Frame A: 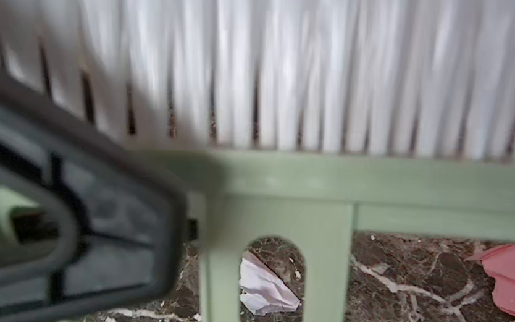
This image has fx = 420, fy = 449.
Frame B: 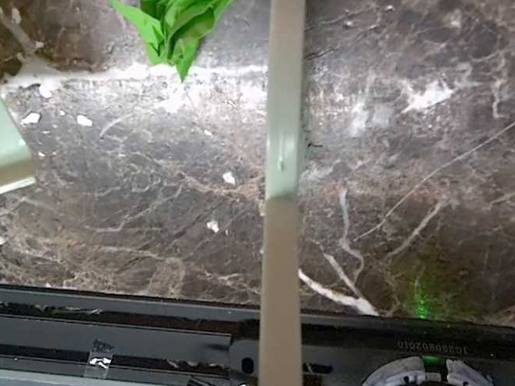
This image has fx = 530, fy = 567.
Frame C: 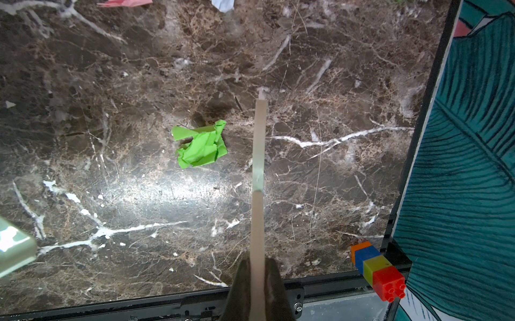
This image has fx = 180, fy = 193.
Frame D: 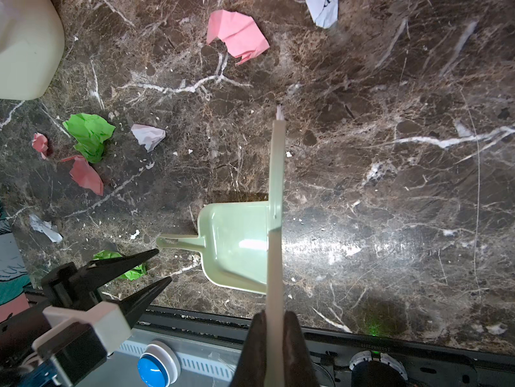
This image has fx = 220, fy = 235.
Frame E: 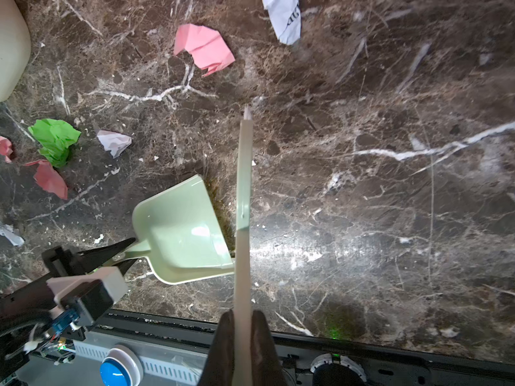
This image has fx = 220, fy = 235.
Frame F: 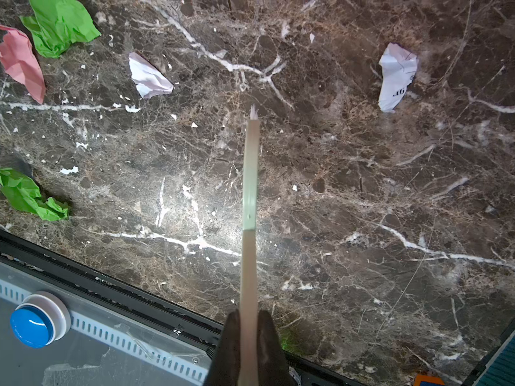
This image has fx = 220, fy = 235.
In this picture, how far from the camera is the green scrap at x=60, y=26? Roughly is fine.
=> 254 mm
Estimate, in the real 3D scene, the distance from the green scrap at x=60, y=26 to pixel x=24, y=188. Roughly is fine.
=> 214 mm
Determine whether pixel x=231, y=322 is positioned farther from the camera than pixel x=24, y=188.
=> no
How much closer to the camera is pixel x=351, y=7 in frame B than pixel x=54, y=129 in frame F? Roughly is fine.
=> 105 mm
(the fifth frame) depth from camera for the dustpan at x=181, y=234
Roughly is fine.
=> 315 mm
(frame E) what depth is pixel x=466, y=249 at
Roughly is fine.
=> 234 mm
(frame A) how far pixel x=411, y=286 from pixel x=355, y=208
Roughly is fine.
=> 278 mm
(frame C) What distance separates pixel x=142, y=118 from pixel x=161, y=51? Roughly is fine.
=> 67 mm
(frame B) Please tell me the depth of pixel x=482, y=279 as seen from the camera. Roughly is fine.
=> 244 mm
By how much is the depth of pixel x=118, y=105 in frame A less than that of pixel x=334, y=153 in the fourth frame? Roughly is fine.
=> 171 mm
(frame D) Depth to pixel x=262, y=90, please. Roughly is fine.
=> 264 mm
